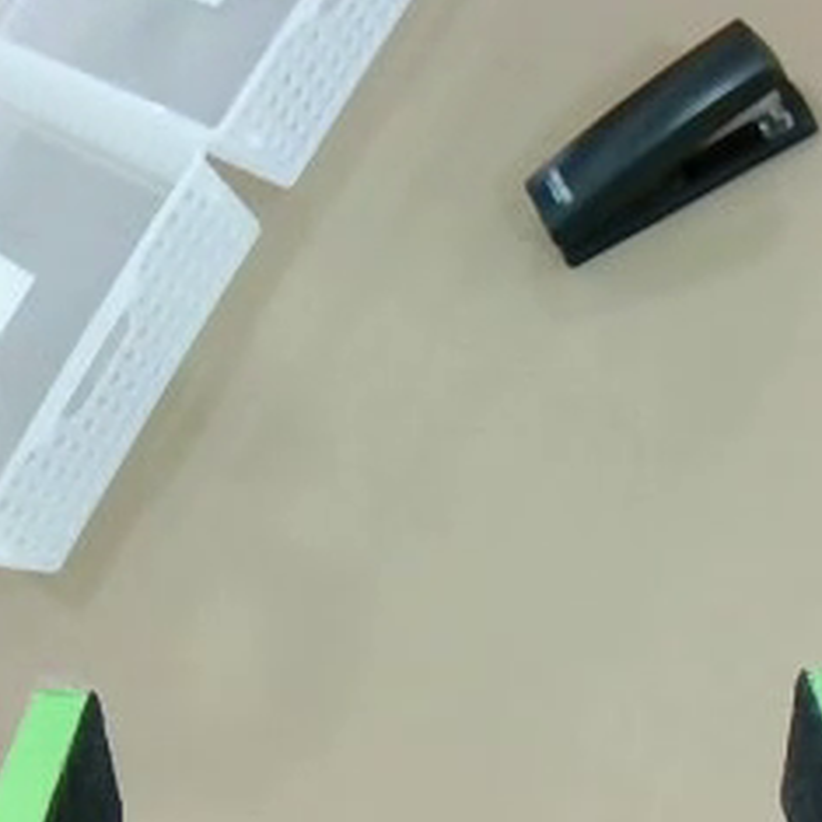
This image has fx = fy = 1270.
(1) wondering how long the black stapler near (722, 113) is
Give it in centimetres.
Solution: Maybe 10.9 cm.
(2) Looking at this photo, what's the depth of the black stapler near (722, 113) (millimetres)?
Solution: Roughly 475 mm.
